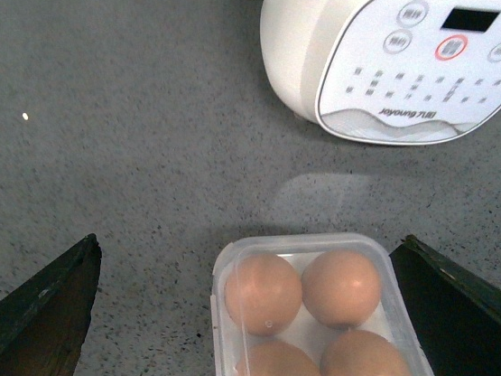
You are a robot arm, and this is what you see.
How wide should I open the fingers to get around the egg seen at (x=263, y=292)?
Answer: about 0.039 meters
